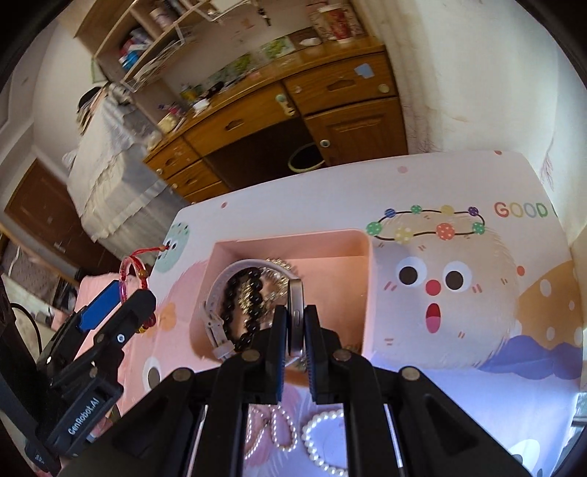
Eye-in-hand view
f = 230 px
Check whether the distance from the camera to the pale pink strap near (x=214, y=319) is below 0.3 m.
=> Yes.
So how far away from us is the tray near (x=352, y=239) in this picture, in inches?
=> The depth is 7.5 in.
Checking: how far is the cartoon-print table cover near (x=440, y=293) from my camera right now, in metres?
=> The depth is 0.161 m.
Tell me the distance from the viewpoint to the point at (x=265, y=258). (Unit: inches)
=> It's about 10.1 in away.
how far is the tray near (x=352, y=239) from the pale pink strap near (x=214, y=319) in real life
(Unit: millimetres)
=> I'd say 128 mm.
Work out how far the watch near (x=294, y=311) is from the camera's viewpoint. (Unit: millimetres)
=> Roughly 108 mm.
